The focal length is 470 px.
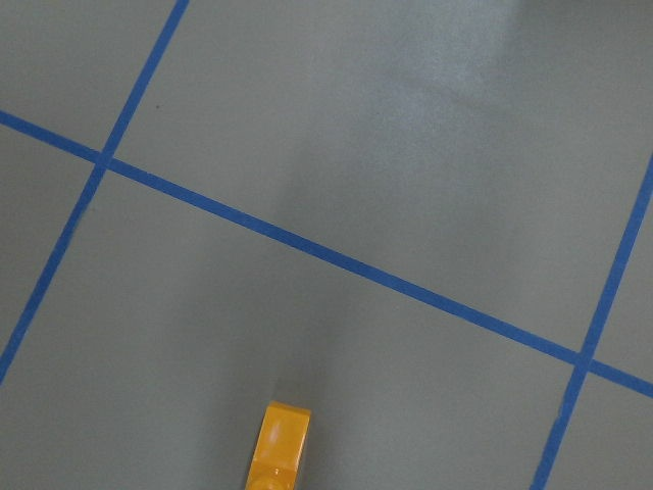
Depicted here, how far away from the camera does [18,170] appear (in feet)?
1.225

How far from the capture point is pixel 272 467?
0.313m

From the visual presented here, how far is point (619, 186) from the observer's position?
368 millimetres

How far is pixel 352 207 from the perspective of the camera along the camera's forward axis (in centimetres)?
36.8

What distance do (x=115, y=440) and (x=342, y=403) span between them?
171 mm

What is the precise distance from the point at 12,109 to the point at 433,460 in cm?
42.8

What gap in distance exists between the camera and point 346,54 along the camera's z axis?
15.04 inches

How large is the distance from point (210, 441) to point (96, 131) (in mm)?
258

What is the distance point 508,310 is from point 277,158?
214 millimetres

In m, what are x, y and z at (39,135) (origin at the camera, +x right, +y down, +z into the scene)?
(-0.231, -0.087, 0.377)

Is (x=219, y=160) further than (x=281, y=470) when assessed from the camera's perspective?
Yes

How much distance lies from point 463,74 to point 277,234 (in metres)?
0.197

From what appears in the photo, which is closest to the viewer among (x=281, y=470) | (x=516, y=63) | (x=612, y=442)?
(x=281, y=470)

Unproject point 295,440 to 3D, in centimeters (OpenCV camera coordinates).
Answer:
(-2.2, 13.5, 32.4)

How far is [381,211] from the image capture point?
36.8cm

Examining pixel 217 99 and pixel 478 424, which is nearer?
pixel 478 424

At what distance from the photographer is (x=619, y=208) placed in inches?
14.42

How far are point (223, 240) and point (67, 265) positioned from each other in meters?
0.122

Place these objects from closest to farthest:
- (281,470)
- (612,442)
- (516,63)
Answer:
1. (281,470)
2. (612,442)
3. (516,63)

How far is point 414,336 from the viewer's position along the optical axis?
0.357m

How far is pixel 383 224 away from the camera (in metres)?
0.367

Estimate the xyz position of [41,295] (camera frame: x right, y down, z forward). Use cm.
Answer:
(-22.0, 4.0, 36.2)

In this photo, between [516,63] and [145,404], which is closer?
[145,404]
